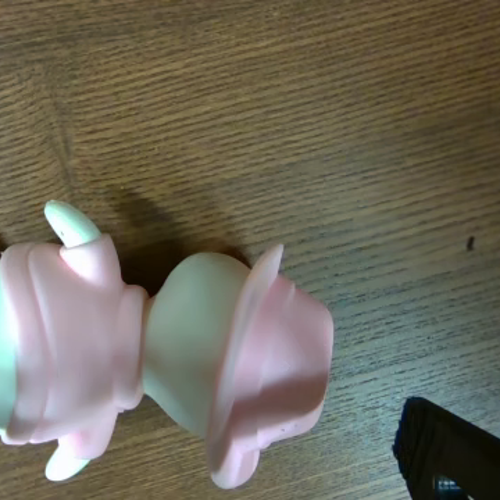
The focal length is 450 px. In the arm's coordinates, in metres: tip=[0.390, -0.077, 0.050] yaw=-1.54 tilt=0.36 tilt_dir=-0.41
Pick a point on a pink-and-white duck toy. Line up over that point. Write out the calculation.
Pink-and-white duck toy: at (121, 363)
Spot straight below the gripper: (175, 383)
Gap right in the picture ~ -0.013 m
Gap up in the picture ~ 0.003 m
Picture right, in the arm's axes = (cos(yaw), sin(yaw)) = (cos(-1.54), sin(-1.54)) = (0.031, -1.000)
Picture up, in the arm's axes = (-sin(yaw), cos(yaw)) = (1.000, 0.031)
Move = gap right * picture right + gap up * picture up = -0.013 * (0.031, -1.000) + 0.003 * (1.000, 0.031) = (0.003, 0.013) m
Goal = tip + move = (0.390, -0.077) + (0.003, 0.013) = (0.393, -0.064) m
Distance to move = sqrt(0.003**2 + 0.013**2) = 0.013 m
Lined up already (within 0.02 m)? 0.013 < 0.02, so yes
